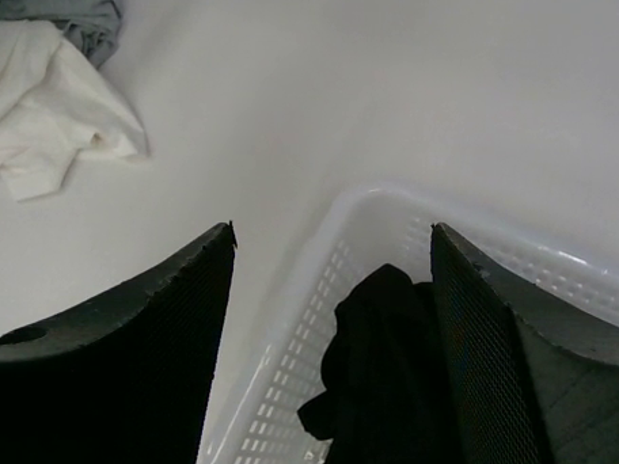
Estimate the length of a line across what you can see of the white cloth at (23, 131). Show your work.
True size ≈ 17.0 cm
Edge pixels: (19, 199), (30, 23)
Apparent size = sqrt((30 - 19)^2 + (199 - 23)^2) = 176 px
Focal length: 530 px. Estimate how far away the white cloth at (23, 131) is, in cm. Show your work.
Depth = focal length * true size / apparent size = 530 * 17.0 / 176 = 51.2 cm
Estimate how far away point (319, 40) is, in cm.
54.6
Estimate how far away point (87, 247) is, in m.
0.462
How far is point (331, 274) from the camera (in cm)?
36.1
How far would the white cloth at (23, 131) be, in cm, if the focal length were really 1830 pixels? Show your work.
Depth = focal length * true size / apparent size = 1830 * 17.0 / 176 = 176.8 cm
